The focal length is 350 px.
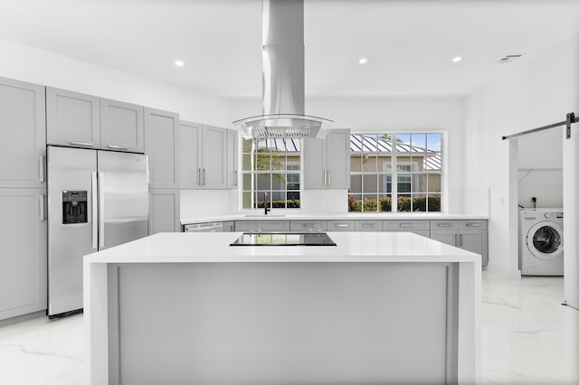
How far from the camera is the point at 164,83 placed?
4.96 metres

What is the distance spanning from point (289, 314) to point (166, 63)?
3.47 metres

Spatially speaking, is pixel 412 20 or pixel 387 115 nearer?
pixel 412 20

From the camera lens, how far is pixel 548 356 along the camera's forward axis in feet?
8.38

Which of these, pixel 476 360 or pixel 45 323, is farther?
pixel 45 323

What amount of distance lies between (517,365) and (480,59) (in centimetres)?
332

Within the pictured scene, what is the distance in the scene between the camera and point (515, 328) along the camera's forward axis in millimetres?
3070

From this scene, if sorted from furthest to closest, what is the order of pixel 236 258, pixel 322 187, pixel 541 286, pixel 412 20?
1. pixel 322 187
2. pixel 541 286
3. pixel 412 20
4. pixel 236 258

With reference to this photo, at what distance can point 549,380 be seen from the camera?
2230 mm

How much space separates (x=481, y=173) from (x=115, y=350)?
17.1 ft

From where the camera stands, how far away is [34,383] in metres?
2.25

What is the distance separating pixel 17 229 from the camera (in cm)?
323

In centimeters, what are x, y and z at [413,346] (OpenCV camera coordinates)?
(76, 94, 212)

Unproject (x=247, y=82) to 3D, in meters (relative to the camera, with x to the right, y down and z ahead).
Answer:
(-0.60, -1.56, 4.95)

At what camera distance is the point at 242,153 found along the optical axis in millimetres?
5961

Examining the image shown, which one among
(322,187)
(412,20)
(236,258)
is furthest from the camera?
(322,187)

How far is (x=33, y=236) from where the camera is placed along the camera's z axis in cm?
330

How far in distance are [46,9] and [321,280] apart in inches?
127

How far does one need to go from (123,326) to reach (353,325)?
142cm

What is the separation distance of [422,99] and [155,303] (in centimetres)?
521

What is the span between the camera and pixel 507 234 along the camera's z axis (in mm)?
4711

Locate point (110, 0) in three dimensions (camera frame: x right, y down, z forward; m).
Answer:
(-1.47, -1.58, 2.86)

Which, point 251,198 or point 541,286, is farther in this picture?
point 251,198
